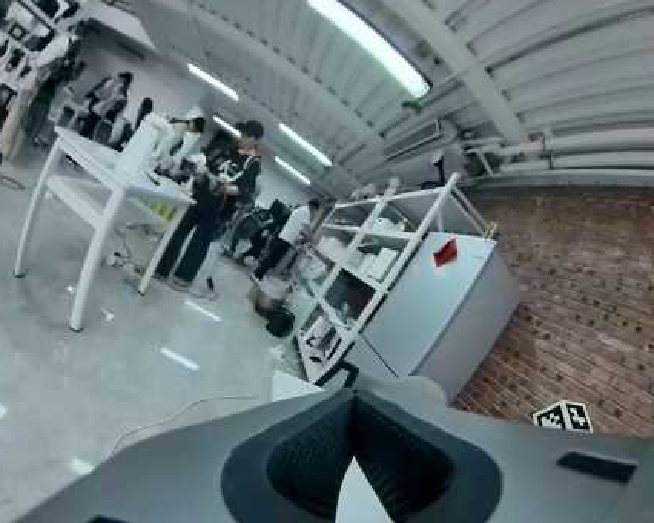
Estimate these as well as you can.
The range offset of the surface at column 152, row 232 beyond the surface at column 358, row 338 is 123 centimeters.
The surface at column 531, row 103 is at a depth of 131 centimeters.
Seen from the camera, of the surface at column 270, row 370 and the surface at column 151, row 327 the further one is the surface at column 270, row 370.
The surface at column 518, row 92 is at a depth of 133 centimeters.
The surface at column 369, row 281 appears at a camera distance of 175 centimeters.
